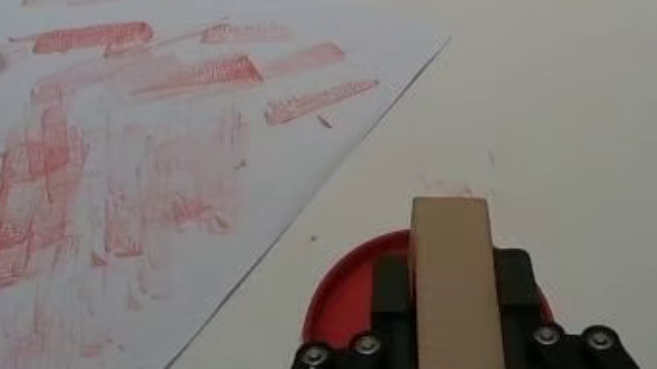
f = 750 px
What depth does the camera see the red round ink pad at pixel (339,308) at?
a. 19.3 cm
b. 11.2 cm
a
